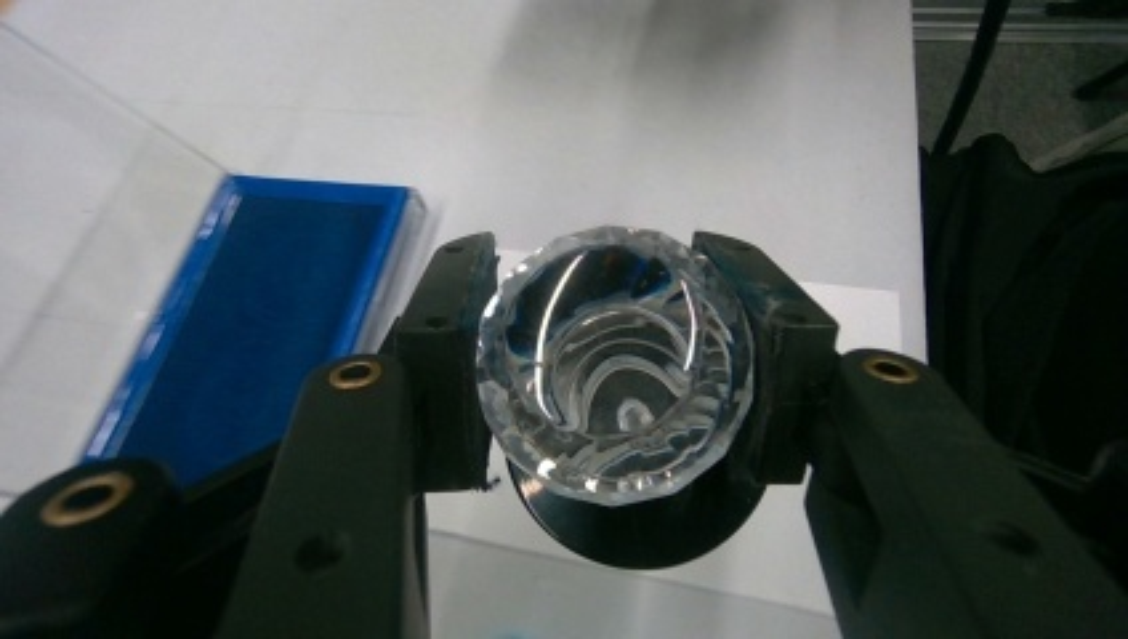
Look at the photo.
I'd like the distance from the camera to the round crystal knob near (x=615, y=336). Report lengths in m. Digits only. 0.091
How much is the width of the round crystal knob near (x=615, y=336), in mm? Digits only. 41
